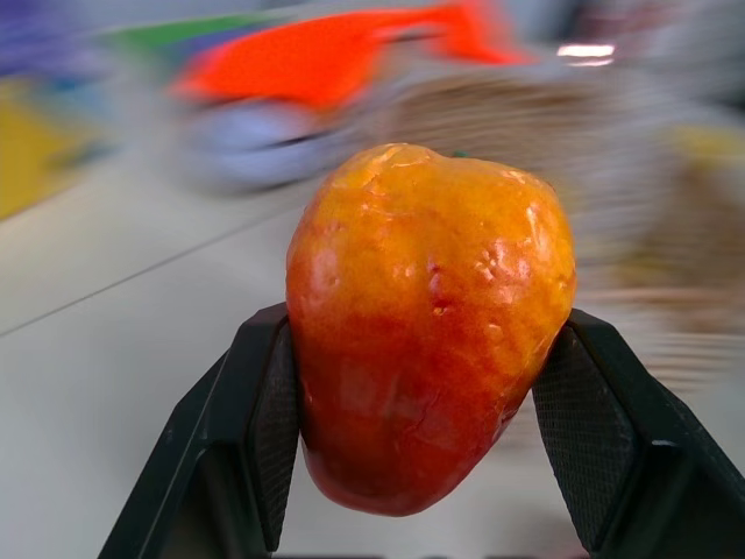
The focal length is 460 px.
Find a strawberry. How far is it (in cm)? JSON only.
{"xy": [431, 338], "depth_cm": 7.0}
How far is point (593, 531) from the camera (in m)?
0.07
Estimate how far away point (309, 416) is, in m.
0.08
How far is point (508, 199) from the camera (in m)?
0.08
